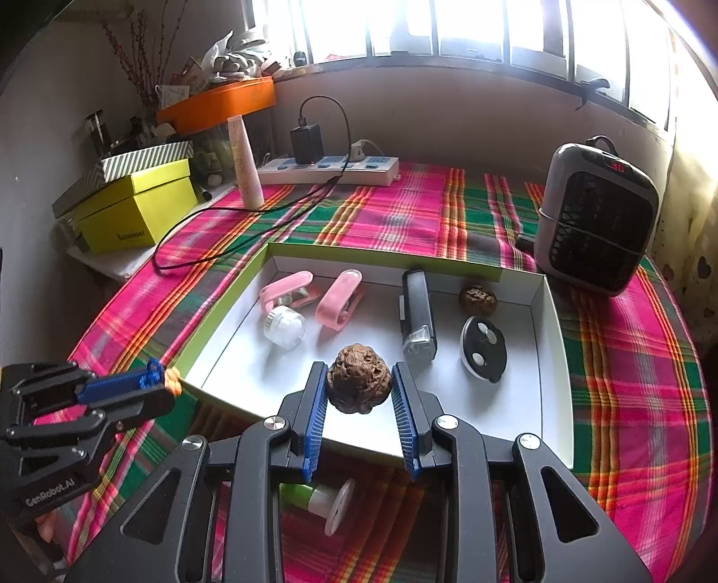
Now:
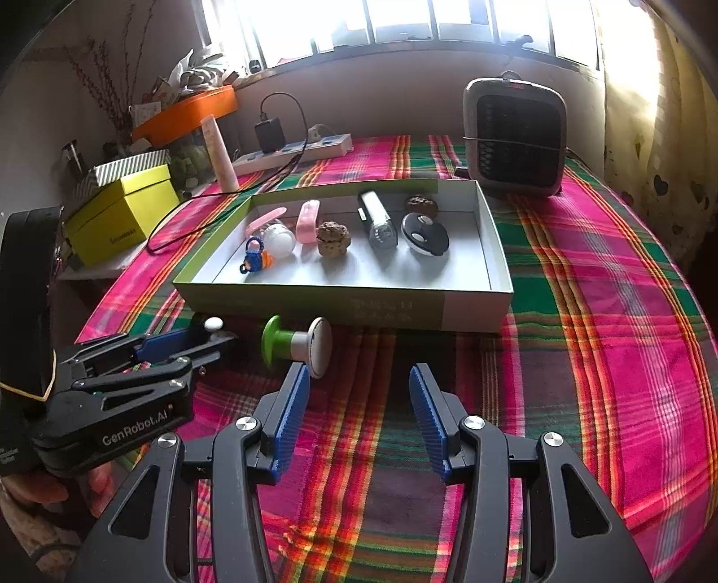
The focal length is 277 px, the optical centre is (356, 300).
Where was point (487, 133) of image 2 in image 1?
[570, 218]
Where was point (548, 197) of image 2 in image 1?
[610, 299]
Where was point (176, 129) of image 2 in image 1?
[203, 119]
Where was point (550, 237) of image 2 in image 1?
[606, 363]
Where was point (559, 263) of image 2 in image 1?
[608, 405]
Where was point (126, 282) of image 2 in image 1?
[126, 302]
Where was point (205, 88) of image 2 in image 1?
[240, 77]
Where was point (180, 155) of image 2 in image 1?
[205, 148]
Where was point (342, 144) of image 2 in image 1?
[388, 172]
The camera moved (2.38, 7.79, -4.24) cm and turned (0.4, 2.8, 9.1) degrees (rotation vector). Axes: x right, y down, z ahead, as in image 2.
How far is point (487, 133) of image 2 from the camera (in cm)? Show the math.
In image 1: (570, 218)
Lens distortion: too large to triangulate
Depth by eye ≈ 22.5 cm
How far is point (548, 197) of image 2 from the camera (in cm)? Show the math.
In image 1: (610, 299)
Lens distortion: too large to triangulate
Depth by eye ≈ 25.3 cm
